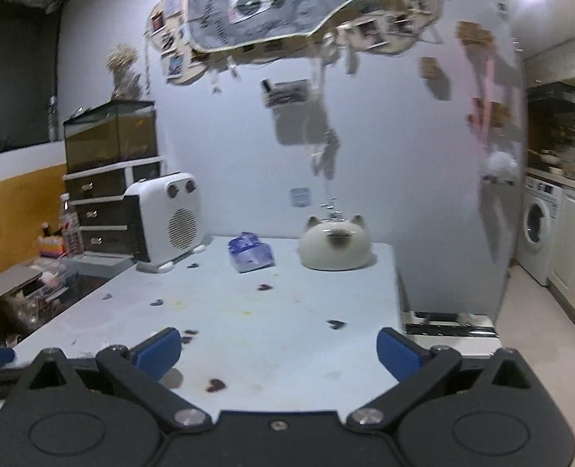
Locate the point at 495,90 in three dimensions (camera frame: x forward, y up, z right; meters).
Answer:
(0.613, 0.401, 0.565)

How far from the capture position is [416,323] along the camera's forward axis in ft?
2.58

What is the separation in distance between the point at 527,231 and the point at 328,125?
7.804 feet

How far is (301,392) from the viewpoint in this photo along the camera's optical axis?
34.4 cm

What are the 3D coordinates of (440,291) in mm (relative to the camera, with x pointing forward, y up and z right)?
(826, -170, 466)

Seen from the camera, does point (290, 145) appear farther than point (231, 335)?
Yes

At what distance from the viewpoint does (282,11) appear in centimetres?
69.3

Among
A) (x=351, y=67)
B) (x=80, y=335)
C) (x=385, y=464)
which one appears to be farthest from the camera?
(x=351, y=67)

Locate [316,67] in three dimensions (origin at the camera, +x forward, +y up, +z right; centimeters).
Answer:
(74.6, 46.2, 8.3)

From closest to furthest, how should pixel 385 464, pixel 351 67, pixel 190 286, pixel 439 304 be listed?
1. pixel 385 464
2. pixel 190 286
3. pixel 351 67
4. pixel 439 304

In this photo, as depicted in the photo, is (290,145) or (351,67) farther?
(290,145)

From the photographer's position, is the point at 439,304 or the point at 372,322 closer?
the point at 372,322

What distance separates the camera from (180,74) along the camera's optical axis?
33.47 inches

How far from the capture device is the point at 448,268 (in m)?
0.80

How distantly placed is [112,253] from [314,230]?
2.098 ft

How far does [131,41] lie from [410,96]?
0.98 m

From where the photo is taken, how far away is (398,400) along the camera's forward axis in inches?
2.34

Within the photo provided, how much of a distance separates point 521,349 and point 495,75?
1.45 m

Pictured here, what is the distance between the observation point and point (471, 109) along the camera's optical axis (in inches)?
25.74

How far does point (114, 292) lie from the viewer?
627 mm

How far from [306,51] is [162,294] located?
73.0 cm

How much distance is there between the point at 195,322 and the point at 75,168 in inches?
29.59

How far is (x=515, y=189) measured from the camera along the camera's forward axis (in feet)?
2.22
